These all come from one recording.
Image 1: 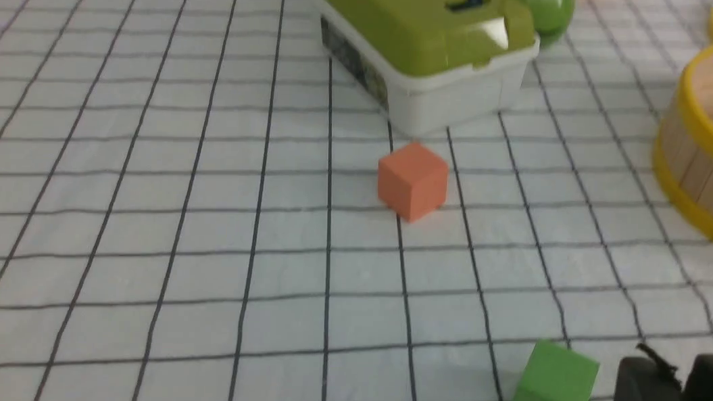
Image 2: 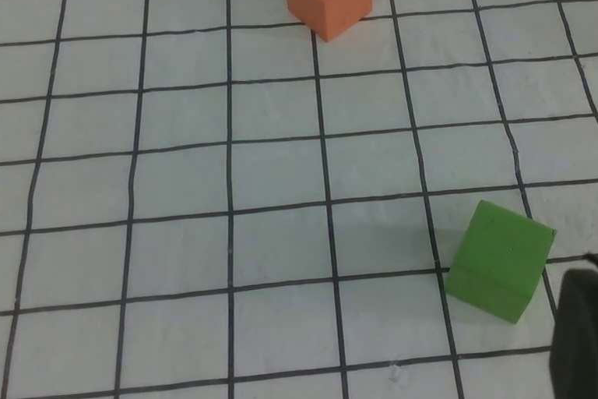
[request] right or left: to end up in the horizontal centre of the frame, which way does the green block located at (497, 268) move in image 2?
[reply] left
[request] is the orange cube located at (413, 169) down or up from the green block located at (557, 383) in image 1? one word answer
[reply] up
